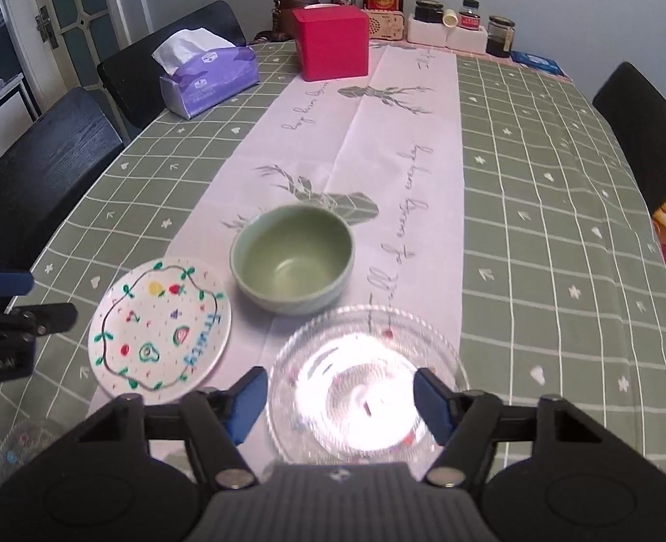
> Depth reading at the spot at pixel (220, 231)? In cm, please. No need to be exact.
around 37 centimeters
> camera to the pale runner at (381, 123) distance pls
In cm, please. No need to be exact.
around 48 centimeters
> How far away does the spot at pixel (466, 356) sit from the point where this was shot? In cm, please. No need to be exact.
around 27 centimeters
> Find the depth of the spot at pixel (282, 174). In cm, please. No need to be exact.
around 42 centimeters
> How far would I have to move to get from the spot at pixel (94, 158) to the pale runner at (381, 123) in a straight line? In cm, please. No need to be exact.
around 46 centimeters
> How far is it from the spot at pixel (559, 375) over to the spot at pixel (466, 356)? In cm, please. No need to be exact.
around 9 centimeters
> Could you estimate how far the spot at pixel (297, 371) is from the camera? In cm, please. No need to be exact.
around 27 centimeters
